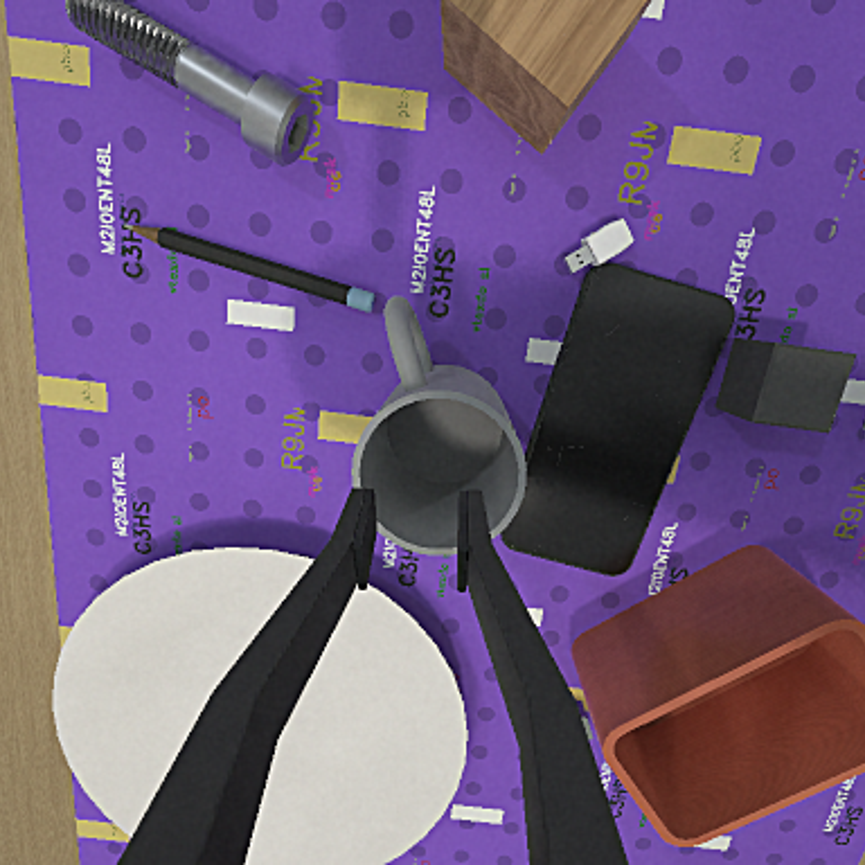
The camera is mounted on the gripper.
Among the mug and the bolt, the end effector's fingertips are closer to the mug.
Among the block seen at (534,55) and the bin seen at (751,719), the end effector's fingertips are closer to the block.
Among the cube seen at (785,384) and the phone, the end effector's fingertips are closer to the phone.
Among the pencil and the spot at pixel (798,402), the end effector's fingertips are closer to the pencil.
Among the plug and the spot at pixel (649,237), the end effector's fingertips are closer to the plug.
